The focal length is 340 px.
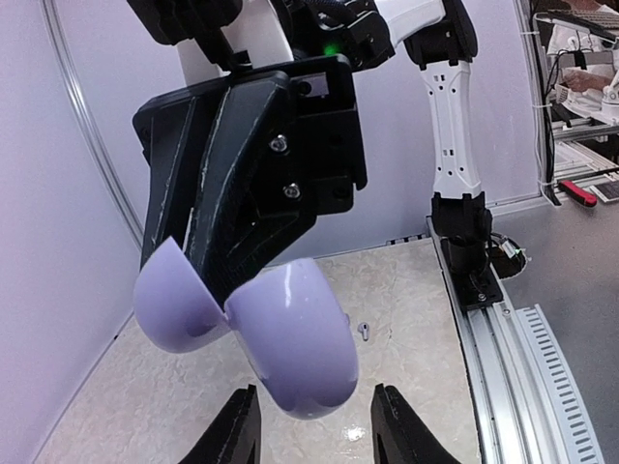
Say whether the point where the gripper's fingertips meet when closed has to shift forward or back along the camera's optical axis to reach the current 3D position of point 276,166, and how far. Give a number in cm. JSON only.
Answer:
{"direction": "forward", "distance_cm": 3.1}

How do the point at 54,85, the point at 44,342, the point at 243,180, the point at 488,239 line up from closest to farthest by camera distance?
1. the point at 243,180
2. the point at 488,239
3. the point at 44,342
4. the point at 54,85

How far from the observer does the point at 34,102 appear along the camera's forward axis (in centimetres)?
56.7

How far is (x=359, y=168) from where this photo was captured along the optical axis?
14.4 cm

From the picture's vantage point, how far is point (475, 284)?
19.03 inches

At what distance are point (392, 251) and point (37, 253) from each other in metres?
0.742

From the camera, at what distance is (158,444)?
0.399 m

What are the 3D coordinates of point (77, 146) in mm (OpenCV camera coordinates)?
(-582, -216, 701)

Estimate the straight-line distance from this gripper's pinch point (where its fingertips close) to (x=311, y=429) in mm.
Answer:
339

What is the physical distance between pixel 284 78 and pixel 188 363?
1.821ft

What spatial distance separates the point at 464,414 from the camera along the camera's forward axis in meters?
0.325

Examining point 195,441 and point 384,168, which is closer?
point 195,441

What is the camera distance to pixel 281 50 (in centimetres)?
13.1

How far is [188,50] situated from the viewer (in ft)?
0.424

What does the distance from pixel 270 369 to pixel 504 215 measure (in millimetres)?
702

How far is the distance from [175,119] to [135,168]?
782 mm

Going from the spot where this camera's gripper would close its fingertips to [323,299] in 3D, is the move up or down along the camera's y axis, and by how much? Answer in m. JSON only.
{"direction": "up", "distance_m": 0.034}

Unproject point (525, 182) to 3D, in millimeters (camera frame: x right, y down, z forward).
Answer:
(482, -113, 657)

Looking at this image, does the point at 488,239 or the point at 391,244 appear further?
the point at 391,244

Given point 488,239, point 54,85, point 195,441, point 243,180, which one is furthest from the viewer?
point 54,85

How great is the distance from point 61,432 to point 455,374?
0.674 m

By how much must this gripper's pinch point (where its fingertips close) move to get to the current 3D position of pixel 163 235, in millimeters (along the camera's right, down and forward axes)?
(-45, -50, 1)

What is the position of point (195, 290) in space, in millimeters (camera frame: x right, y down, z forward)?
(-28, 14, 80)

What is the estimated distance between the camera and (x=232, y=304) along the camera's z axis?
0.083m

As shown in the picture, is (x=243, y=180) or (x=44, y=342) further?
(x=44, y=342)

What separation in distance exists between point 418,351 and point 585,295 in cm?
27.3

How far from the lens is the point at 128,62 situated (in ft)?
2.134
